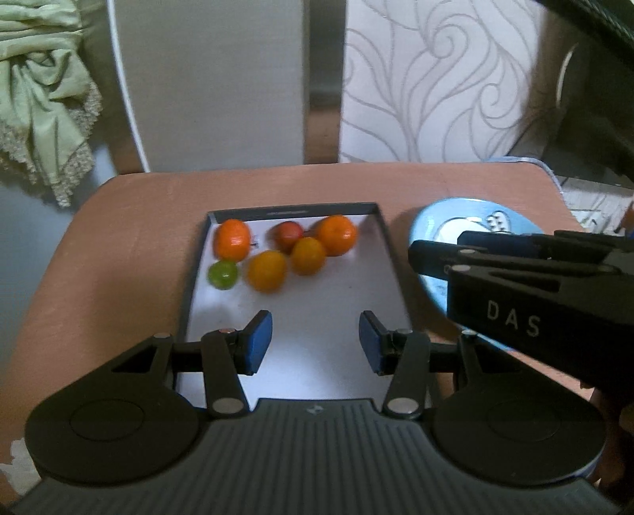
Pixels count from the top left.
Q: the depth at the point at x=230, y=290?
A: roughly 26.5 cm
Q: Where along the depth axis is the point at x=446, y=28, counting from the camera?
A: roughly 36.6 cm
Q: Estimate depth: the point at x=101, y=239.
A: roughly 31.4 cm
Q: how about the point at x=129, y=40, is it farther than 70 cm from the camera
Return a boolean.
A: false
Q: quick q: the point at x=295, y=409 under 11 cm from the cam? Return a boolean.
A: true
